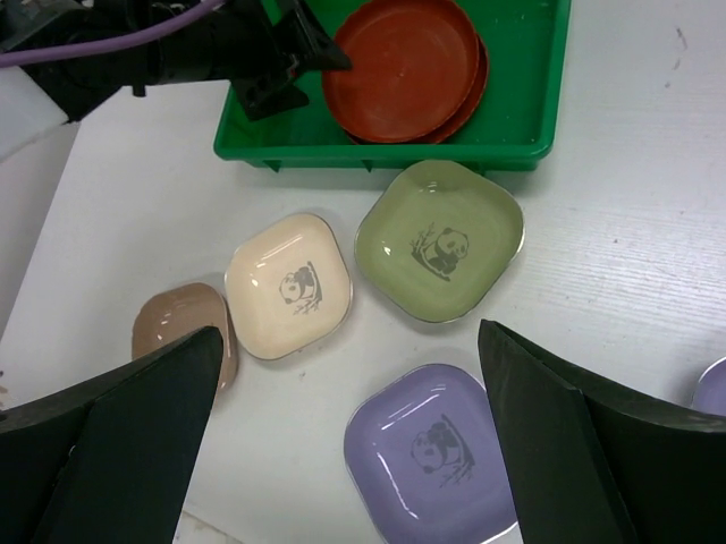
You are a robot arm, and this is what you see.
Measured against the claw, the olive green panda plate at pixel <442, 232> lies right.
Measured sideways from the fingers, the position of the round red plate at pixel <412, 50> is 5.9 centimetres to the right.
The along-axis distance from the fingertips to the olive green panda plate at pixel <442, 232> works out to 24.1 centimetres.
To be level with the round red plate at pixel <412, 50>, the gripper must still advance 42.4 centimetres.
